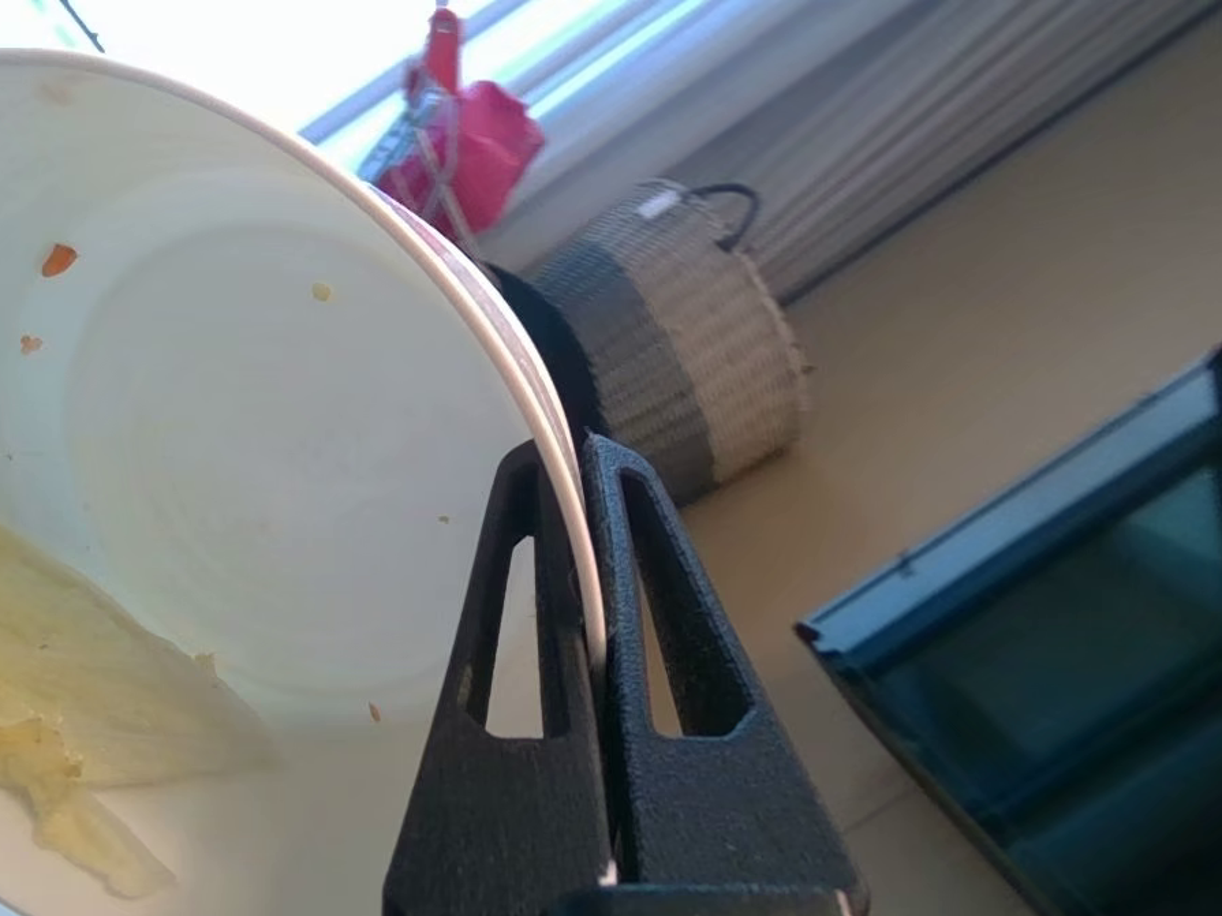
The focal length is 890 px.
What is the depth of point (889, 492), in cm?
105.5
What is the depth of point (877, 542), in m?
1.01
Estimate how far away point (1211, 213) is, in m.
1.12
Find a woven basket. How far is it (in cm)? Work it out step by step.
Position in the image: (649, 281)
Edge pixels: (623, 199), (757, 462)
Apparent size = sqrt((757 - 623)^2 + (462 - 199)^2) = 295 px
Actual size: about 39.0 cm
Depth = focal length * actual size / apparent size = 890 * 39.0 / 295 = 117.7 cm
